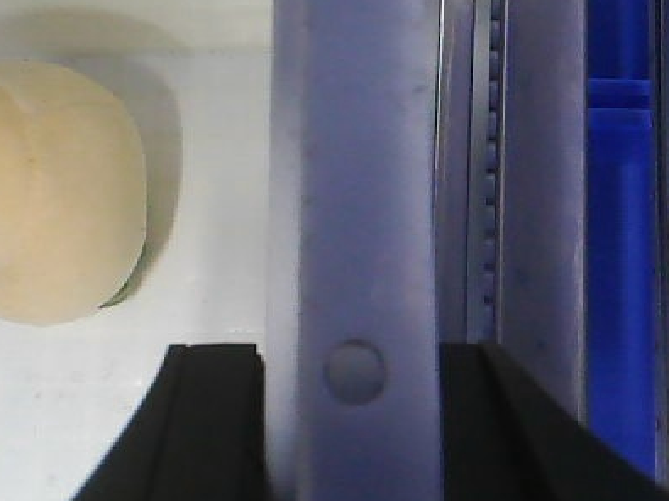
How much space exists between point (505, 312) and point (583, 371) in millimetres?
31

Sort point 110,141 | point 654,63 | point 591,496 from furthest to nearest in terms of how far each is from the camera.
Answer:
point 654,63 → point 110,141 → point 591,496

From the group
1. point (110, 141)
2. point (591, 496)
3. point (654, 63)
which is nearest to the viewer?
point (591, 496)

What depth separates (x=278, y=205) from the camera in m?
0.091

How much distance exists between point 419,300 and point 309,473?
0.019 metres

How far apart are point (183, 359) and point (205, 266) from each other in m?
0.202

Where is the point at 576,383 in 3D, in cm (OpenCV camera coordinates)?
(7.9, 4.3, 27.9)

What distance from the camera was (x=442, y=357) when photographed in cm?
10.2

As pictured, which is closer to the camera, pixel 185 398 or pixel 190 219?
pixel 185 398

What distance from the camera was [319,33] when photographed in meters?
0.086

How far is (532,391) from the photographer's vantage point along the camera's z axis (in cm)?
9.6

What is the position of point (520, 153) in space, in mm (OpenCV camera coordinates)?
(66, -34, 295)

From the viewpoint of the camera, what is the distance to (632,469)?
0.083 m

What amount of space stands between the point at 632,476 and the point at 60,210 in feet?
0.682

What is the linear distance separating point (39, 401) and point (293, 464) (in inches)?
10.07

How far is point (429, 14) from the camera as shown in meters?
0.288

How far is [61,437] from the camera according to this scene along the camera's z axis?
305 millimetres

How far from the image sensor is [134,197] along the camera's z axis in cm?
30.1

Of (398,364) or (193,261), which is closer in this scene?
(398,364)

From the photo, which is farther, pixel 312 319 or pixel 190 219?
pixel 190 219

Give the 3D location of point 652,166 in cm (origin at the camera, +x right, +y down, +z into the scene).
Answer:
(14.0, -3.7, 36.9)

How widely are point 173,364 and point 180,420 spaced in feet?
0.040

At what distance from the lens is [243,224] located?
303mm
